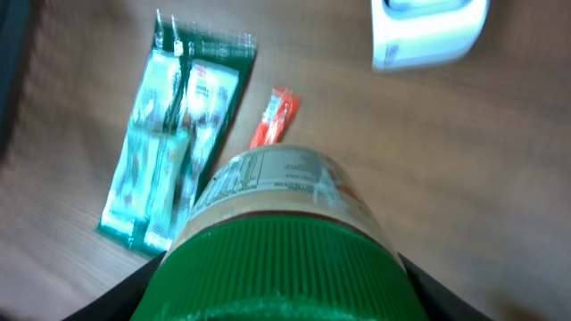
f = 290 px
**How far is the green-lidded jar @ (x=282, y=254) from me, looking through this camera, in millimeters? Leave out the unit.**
62

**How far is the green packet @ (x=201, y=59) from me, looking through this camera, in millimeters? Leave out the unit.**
353

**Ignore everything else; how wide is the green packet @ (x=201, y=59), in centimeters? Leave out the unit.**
11

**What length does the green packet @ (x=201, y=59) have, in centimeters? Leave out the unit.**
30

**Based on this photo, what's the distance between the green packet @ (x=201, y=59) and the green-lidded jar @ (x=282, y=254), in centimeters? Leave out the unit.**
34

